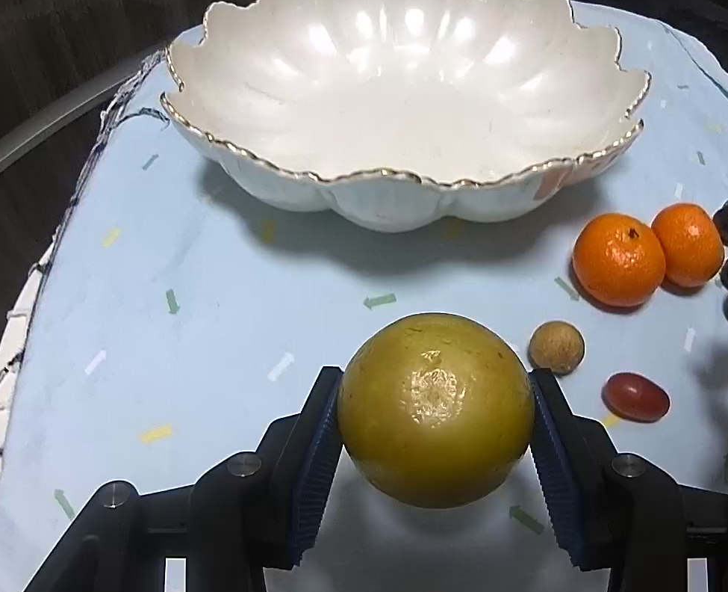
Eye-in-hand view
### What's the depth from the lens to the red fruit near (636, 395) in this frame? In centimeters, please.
15.9

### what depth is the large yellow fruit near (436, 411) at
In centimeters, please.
8.9

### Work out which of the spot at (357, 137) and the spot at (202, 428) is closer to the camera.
spot at (202, 428)

